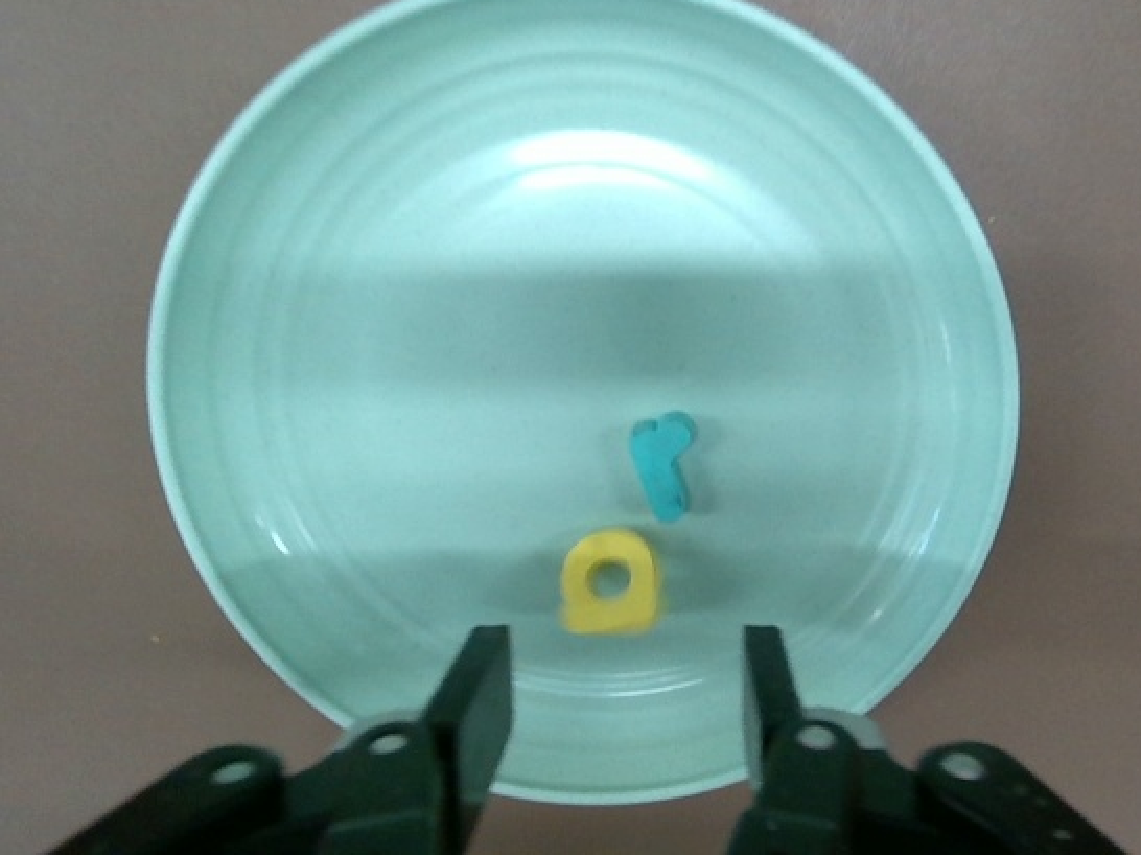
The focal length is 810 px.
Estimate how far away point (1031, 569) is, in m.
0.22
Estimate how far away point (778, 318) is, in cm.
19.7
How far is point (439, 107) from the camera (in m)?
0.18
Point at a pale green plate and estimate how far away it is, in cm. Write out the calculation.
Pixel: (521, 268)
Opposite edges: (179, 210), (987, 553)
Size in the image = √((987 − 179)² + (553 − 210)²) = 878 px
True size ≈ 19.6 cm
Distance from the camera = focal length × true size / size in the image = 810 × 19.6 / 878 = 18.1 cm
